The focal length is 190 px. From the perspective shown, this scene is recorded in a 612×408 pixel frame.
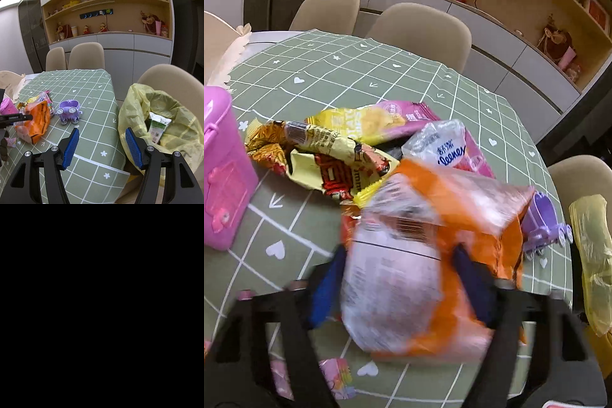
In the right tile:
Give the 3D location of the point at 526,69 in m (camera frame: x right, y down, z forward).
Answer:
(0.622, -0.685, 0.670)

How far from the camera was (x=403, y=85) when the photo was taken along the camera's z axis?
24.8 cm

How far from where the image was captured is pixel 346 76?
222mm

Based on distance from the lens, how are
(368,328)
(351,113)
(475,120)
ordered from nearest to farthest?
(368,328), (351,113), (475,120)

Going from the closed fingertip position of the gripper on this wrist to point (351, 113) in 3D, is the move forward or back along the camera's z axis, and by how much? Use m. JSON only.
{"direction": "forward", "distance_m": 0.034}

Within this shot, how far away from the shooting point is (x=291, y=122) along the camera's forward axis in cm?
11.8

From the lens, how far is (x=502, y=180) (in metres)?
0.223

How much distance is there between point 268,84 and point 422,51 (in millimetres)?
619

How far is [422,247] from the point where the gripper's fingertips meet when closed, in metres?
0.039

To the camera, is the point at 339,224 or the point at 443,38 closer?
the point at 339,224

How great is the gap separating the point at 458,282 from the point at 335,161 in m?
0.115

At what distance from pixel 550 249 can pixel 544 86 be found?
1006 mm

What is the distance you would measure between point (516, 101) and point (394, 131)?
3.443 ft

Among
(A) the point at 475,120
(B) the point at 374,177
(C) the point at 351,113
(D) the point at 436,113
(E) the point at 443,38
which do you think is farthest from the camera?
(E) the point at 443,38

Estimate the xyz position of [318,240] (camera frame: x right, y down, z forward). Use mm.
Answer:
(-64, 26, 126)

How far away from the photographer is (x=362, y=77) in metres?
0.230

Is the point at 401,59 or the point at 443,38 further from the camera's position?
the point at 443,38

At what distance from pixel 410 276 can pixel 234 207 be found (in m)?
0.119

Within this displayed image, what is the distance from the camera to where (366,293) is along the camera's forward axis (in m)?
0.087

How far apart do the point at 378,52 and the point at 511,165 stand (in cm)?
31.8

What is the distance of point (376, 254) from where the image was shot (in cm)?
9.2

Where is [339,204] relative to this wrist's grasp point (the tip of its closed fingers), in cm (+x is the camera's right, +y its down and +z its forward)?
(-4.7, -3.2, 1.2)

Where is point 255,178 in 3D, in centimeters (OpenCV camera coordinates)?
(-11.5, -1.9, 11.2)

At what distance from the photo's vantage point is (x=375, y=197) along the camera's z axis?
105 mm

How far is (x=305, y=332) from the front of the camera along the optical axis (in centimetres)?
4.8

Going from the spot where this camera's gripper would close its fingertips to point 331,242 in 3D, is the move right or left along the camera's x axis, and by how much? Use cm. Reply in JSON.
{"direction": "left", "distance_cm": 4.9}

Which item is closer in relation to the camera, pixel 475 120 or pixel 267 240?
pixel 267 240
